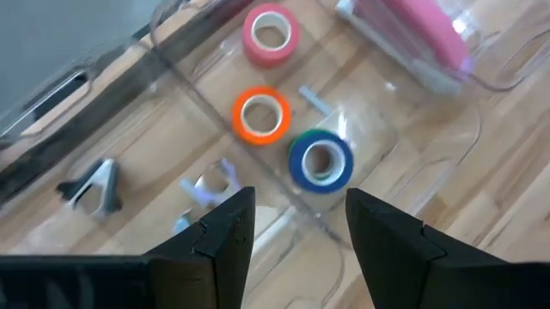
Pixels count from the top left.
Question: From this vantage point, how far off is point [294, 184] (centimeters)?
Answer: Its depth is about 31.8 cm.

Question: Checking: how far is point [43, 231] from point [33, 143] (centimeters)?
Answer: Straight line: 8.9 cm.

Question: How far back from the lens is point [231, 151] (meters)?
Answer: Its depth is about 0.310 m.

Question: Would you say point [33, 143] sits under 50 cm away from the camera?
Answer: yes

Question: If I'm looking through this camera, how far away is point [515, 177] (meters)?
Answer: About 0.358 m.

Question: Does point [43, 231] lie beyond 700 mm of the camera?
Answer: no

